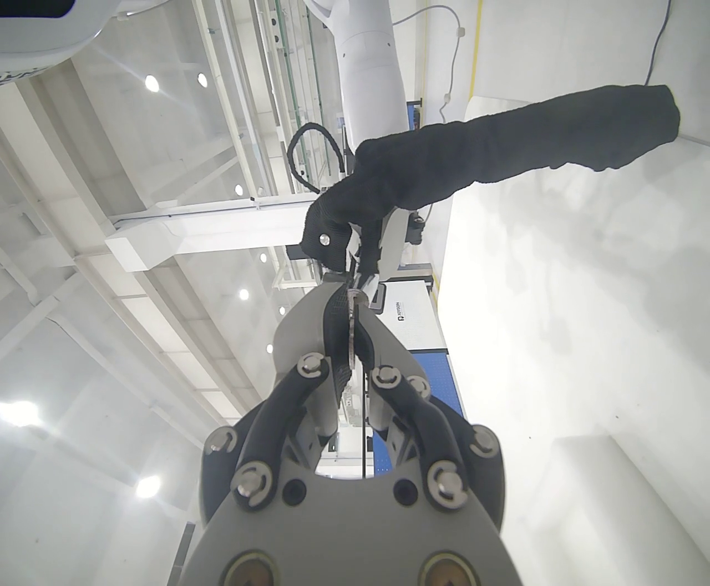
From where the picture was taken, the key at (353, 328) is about 11.6 centimeters away.
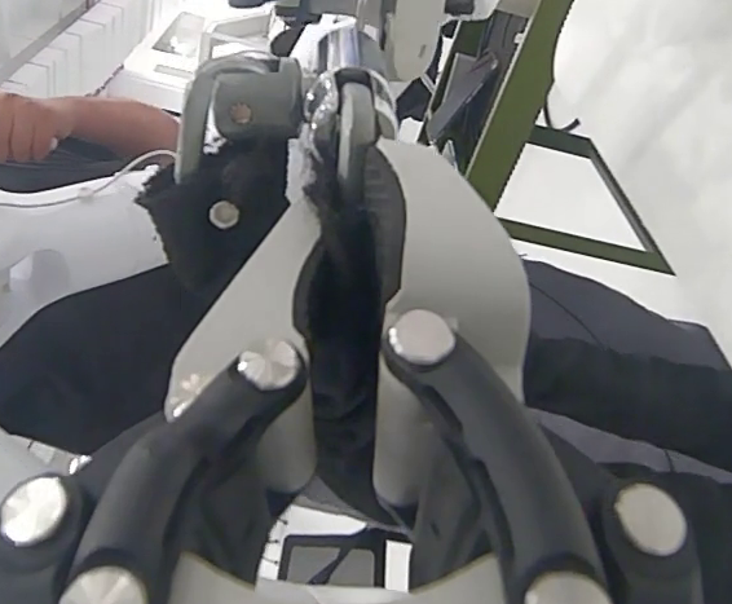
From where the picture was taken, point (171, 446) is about 7.8 centimeters away.
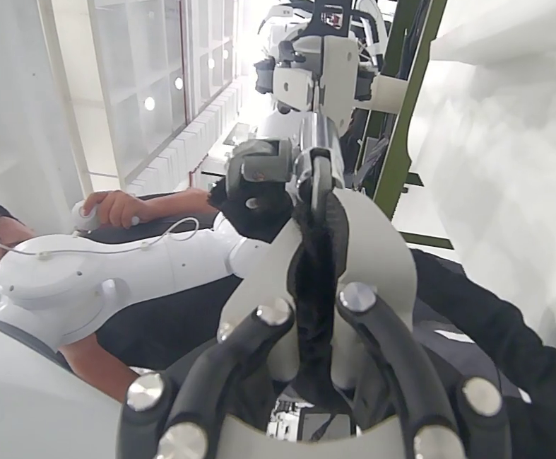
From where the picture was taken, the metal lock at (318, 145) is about 13.0 centimeters away.
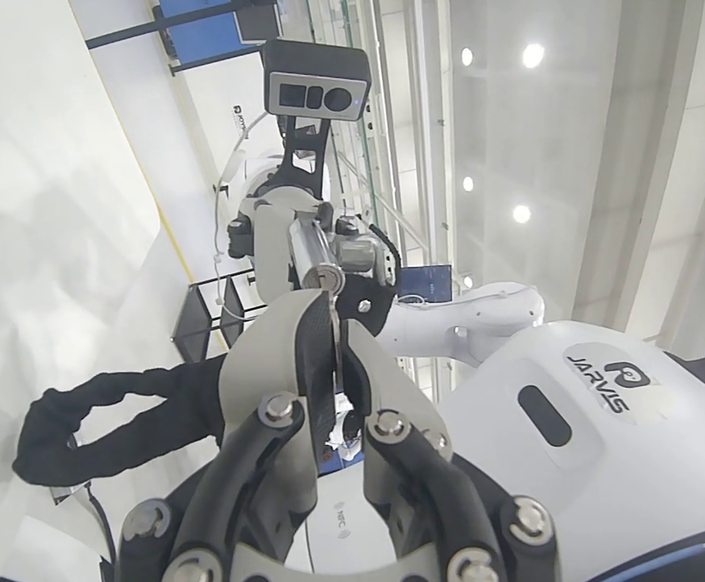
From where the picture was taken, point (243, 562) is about 6.0 centimeters away.
